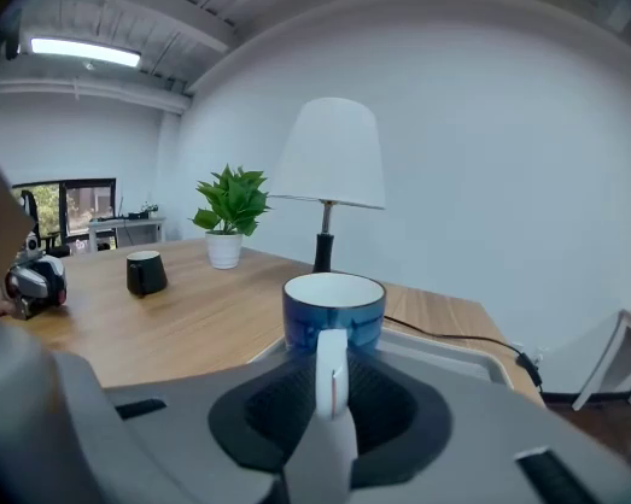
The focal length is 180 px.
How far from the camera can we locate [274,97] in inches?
44.44

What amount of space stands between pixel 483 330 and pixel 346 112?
45.0 cm

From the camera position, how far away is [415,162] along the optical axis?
753 millimetres

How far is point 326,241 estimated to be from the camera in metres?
0.34

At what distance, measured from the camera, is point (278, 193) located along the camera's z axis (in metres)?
0.27

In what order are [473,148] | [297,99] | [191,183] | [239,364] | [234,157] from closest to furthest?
[239,364] → [473,148] → [297,99] → [234,157] → [191,183]

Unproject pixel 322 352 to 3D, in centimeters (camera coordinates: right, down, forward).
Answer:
(0.3, 5.8, 9.7)

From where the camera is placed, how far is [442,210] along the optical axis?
0.72 meters

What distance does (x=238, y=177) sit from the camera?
48.0 centimetres

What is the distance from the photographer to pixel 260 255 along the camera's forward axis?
2.243ft

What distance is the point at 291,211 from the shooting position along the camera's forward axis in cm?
111.7

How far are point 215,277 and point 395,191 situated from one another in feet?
2.76

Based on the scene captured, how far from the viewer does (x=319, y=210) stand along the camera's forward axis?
1045mm

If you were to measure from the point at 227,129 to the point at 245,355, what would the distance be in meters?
1.89

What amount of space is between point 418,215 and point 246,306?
82.2 centimetres

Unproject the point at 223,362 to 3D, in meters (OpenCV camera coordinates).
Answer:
(-0.109, 0.127, 0.183)

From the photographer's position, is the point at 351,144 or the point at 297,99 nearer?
the point at 351,144

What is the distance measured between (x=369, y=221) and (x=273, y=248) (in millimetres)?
677

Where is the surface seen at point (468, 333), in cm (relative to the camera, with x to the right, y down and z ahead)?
(27.5, 14.8, 24.5)

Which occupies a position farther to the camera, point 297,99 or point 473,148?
point 297,99

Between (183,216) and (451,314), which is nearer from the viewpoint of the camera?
(451,314)

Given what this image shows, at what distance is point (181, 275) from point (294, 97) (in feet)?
4.26

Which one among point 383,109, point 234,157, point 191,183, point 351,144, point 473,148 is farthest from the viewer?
point 191,183
